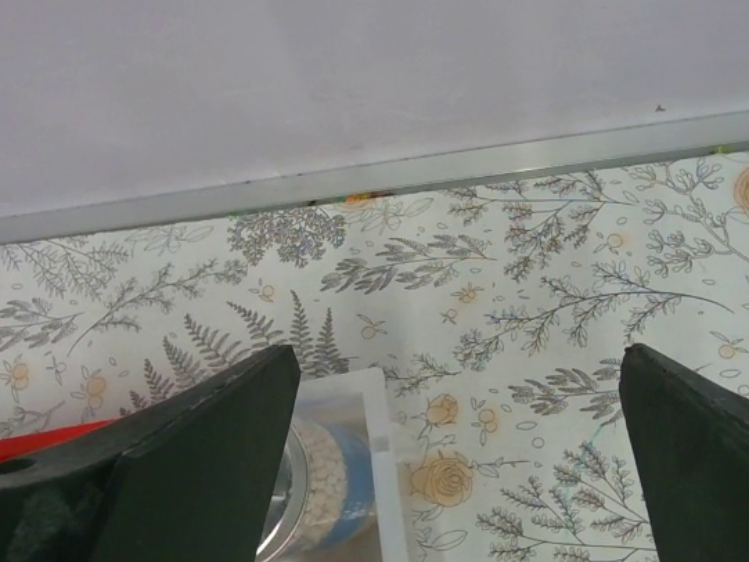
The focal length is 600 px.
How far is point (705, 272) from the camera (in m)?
0.353
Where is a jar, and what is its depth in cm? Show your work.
Position in the image: (320, 514)
Edges: (311, 550), (344, 428)
Apparent span = √((344 - 311)² + (550 - 428)²) = 126 px
Real span ≈ 5.2 cm
Depth = focal length · real span / apparent span = 600 · 5.2 / 126 = 24.8 cm
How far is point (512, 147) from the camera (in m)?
0.400
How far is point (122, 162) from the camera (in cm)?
38.9
